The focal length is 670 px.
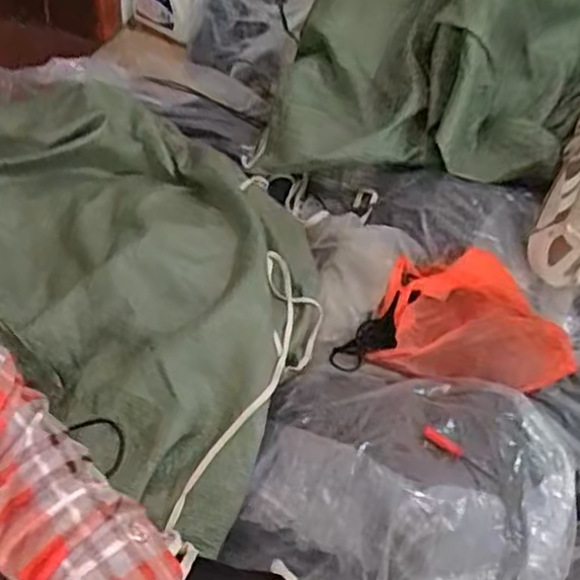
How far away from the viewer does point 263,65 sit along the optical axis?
4.727ft

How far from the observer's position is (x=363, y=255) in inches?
37.75

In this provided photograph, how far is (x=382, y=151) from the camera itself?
1110 mm

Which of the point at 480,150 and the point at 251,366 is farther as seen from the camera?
the point at 480,150

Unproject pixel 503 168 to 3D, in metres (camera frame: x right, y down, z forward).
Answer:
(0.328, -0.181, 1.076)

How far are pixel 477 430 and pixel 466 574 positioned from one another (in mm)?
171

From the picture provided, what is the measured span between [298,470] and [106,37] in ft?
4.007

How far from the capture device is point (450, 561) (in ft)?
2.213

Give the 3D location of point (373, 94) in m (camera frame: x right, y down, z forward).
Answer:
(0.138, -0.320, 1.182)

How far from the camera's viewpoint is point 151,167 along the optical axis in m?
1.031

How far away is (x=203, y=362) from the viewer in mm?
751

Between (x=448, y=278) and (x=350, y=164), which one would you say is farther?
(x=350, y=164)

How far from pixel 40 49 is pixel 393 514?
1384 mm

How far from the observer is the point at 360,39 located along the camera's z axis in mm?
1232

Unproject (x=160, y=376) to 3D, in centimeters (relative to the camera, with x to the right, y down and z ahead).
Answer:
(-14.6, 9.8, 73.9)

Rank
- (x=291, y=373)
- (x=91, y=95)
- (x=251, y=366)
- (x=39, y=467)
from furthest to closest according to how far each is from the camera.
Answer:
(x=91, y=95), (x=291, y=373), (x=251, y=366), (x=39, y=467)

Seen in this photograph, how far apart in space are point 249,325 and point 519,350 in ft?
1.227

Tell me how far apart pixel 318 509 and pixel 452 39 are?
764mm

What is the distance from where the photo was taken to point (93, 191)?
0.938 m

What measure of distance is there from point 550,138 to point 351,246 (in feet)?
1.241

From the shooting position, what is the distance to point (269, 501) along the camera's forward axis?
0.685 meters

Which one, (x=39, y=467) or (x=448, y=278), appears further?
(x=448, y=278)

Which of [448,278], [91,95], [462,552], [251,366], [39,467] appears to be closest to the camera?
[39,467]
